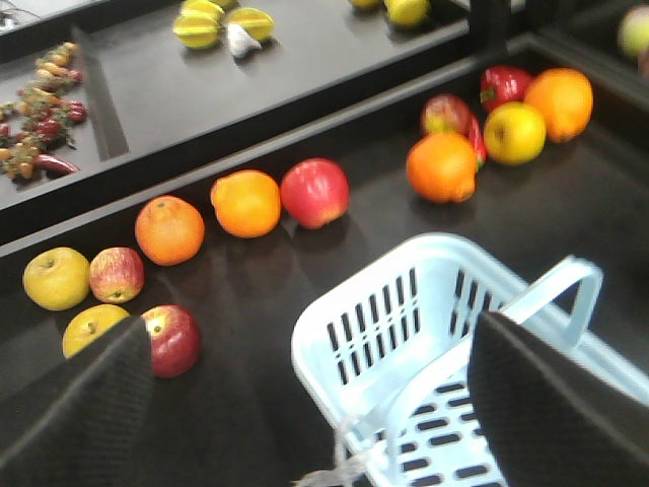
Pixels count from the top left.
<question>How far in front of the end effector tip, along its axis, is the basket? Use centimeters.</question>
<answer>35.5</answer>
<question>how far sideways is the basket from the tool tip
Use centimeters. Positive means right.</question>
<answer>7.8</answer>
